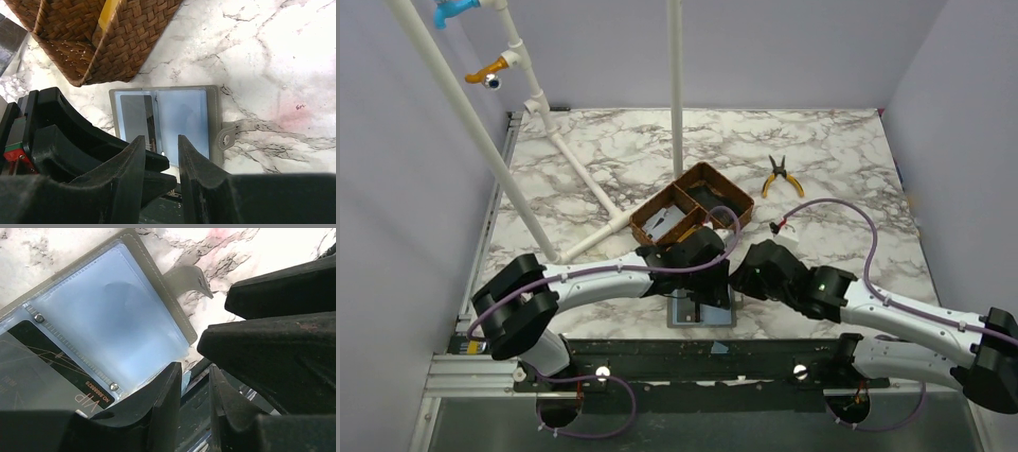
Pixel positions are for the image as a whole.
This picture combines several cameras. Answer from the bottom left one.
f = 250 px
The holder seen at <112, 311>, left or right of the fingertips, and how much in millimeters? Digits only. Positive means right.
-53
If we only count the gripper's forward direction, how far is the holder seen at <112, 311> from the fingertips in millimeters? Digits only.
38
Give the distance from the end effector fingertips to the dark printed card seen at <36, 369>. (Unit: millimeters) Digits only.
97
